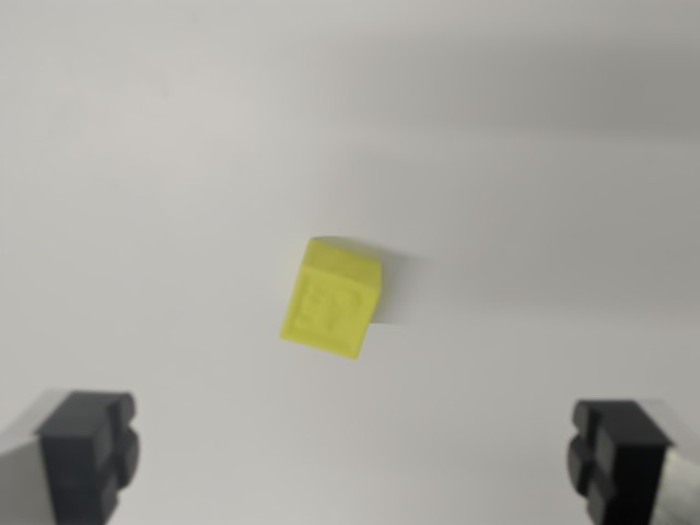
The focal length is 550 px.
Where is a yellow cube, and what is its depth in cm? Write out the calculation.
Location: (339, 281)
Edge pixels: (295, 287), (373, 312)
Apparent size = √((373 - 295)² + (312 - 287)²) = 82 px
Actual size ≈ 5.2 cm
Distance = focal length × actual size / apparent size = 550 × 5.2 / 82 = 34.9 cm
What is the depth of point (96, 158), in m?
0.384
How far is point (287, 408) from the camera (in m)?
0.441
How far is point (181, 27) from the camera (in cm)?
35.6
